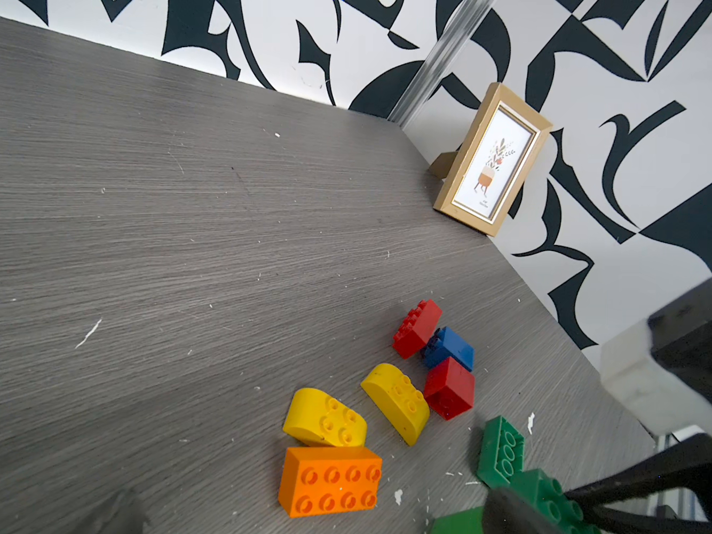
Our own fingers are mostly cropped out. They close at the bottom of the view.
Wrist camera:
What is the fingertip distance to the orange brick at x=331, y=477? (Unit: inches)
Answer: I estimate 5.2 inches.
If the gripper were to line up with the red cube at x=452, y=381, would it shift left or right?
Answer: For the red cube at x=452, y=381, it's right.
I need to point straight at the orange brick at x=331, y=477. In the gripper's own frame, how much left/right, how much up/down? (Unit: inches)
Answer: The gripper should go 0.6 inches to the right and 3.8 inches down.
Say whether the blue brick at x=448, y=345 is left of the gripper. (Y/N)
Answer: N
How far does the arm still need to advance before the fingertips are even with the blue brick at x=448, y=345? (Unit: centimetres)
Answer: 23.9 centimetres.
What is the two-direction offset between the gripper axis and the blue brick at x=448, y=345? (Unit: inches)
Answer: The alignment correction needed for the blue brick at x=448, y=345 in the gripper frame is 5.5 inches to the right and 4.1 inches down.
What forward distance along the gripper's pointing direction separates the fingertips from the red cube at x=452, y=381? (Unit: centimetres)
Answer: Estimated 20.2 centimetres.
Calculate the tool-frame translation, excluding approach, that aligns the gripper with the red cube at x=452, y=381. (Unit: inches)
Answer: To line the gripper up with the red cube at x=452, y=381 in its own frame, it should move 5.2 inches to the right and 4.6 inches down.
